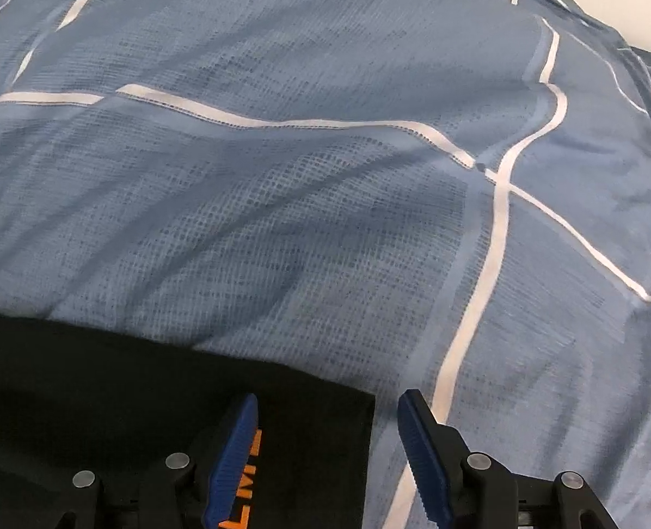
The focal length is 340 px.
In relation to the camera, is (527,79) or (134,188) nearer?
(134,188)

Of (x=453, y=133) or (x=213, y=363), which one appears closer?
(x=213, y=363)

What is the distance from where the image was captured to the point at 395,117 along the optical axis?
0.446 feet

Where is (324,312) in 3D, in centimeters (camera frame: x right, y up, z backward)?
(0.0, -1.7, -12.1)

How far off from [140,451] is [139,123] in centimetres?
13.7

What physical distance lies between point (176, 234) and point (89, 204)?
0.166 feet

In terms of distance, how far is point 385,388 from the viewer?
11.9 cm

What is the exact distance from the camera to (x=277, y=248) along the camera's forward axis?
12.3 cm

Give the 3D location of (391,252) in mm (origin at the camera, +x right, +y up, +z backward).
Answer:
(26, 5, -129)

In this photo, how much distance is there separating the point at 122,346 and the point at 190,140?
91mm

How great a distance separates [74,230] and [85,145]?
41 millimetres

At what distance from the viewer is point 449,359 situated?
126 mm

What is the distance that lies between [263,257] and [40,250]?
109 mm

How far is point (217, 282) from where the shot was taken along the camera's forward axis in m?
0.118

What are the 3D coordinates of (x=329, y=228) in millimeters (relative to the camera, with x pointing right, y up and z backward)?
(2, 14, -126)

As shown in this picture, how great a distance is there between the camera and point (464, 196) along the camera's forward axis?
0.142 metres

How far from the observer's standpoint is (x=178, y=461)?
6.7cm

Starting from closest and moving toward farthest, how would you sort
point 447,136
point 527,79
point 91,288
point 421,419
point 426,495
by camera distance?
point 426,495 < point 421,419 < point 91,288 < point 447,136 < point 527,79

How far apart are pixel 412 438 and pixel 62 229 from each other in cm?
16.5

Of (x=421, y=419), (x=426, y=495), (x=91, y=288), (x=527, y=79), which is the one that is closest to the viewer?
(x=426, y=495)

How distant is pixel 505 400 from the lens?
0.125 meters

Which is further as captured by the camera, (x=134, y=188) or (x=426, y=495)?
(x=134, y=188)

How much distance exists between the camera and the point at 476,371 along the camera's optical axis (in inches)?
4.98
